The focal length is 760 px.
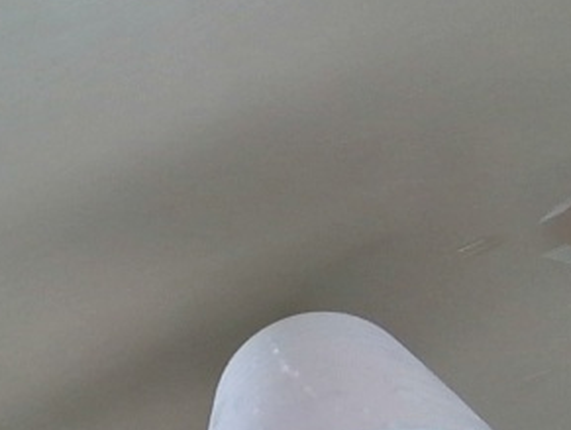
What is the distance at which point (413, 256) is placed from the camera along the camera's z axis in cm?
32.5

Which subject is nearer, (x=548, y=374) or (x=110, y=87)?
(x=110, y=87)

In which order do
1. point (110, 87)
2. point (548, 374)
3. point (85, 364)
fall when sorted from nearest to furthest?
point (110, 87) → point (85, 364) → point (548, 374)

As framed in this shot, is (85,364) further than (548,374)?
No

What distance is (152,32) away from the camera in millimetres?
293

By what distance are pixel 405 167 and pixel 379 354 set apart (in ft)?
0.481

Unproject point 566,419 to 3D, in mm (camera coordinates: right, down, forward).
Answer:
(129, 94, 351)

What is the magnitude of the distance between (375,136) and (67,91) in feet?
0.403

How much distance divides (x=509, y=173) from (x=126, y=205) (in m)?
0.158

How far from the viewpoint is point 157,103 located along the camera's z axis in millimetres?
299

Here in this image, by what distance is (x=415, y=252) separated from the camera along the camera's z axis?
325 mm

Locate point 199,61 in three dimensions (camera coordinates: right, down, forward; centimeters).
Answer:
(-3.4, -5.9, 29.7)

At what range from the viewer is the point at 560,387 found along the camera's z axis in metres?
0.347

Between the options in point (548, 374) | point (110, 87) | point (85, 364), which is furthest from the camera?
point (548, 374)

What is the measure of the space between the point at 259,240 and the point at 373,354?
141 millimetres

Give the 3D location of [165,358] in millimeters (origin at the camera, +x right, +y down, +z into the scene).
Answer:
(-52, 62, 322)

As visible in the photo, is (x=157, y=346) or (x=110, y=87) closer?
(x=110, y=87)

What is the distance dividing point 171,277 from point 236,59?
9.2 centimetres

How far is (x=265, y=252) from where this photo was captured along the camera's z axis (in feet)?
1.041

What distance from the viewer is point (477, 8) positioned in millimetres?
306

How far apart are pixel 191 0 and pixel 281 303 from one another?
0.127 m

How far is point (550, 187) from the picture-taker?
325 mm

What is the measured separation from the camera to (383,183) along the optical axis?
12.47 inches
